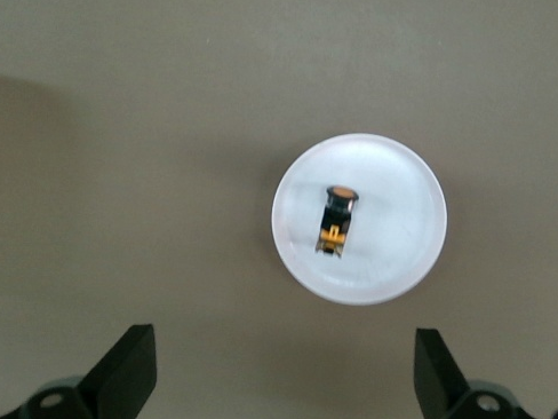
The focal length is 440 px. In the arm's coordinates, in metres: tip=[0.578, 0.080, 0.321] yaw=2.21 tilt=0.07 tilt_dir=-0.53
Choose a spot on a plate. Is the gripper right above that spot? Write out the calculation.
Plate: at (396, 238)
Going straight down, the gripper lands at: (324, 190)
Gap right in the image ≈ 0.077 m
Gap up in the image ≈ -0.054 m
Image right, in the arm's axes = (cos(yaw), sin(yaw)) = (cos(2.21), sin(2.21)) = (-0.597, 0.803)
Image up, in the arm's axes = (-sin(yaw), cos(yaw)) = (-0.803, -0.597)
Move = gap right * image right + gap up * image up = 0.077 * (-0.597, 0.803) + (-0.054) * (-0.803, -0.597) = (-0.003, 0.094) m
New position = tip + move = (0.578, 0.080) + (-0.003, 0.094) = (0.575, 0.174) m
Distance to move = sqrt((-0.003)^2 + 0.094^2) = 0.094 m
Lined up (within 0.02 m)? 0.094 >= 0.02, so no
